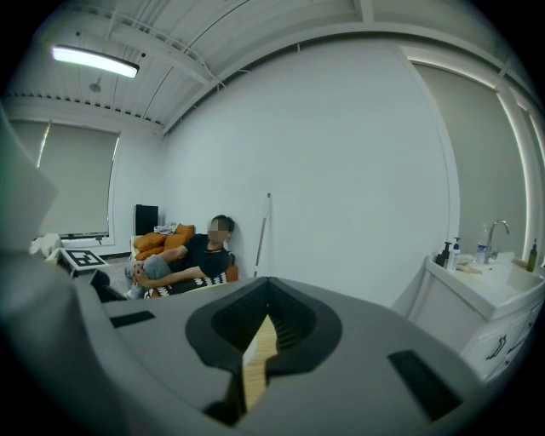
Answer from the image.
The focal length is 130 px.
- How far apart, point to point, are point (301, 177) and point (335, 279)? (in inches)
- 25.3 inches
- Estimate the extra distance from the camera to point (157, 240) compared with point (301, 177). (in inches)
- 17.8 inches
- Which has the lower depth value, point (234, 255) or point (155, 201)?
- point (234, 255)
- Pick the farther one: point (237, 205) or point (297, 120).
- point (237, 205)
